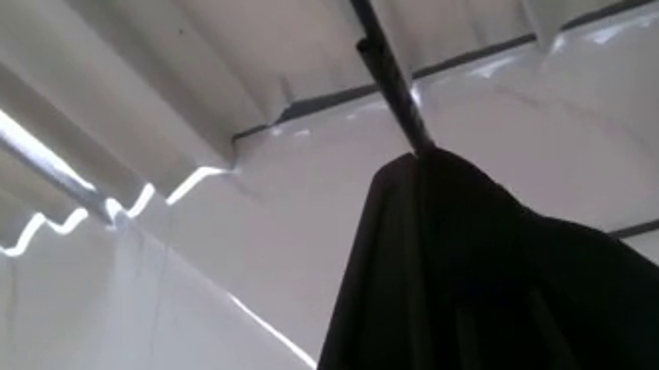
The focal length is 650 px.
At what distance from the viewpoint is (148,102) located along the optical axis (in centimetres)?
166.1

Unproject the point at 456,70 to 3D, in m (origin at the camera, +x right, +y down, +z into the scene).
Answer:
(0.341, -0.304, 1.709)

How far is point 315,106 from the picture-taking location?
1827mm

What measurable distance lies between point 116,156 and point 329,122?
1.939 feet

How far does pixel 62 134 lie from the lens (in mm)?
1734

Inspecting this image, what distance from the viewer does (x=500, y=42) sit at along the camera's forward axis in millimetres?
1676

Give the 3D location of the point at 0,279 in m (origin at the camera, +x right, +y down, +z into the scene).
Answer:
(-0.998, 0.290, 2.007)

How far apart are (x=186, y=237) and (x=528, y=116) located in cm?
96.2

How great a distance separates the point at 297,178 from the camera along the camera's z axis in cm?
174.3

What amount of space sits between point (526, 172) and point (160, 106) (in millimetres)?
926

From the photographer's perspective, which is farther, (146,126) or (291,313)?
(146,126)

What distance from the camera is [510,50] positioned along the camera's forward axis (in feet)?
5.463

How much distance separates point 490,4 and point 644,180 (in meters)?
0.582

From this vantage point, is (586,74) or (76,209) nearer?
(586,74)

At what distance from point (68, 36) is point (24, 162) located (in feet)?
1.559

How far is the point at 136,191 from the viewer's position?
6.317 ft

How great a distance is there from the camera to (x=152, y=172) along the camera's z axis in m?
1.864

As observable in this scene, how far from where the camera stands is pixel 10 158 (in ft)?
5.853

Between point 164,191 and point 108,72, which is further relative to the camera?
point 164,191

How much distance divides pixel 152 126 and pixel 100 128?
0.425 feet

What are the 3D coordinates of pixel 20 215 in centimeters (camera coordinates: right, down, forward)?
(-94.0, 9.6, 201.5)
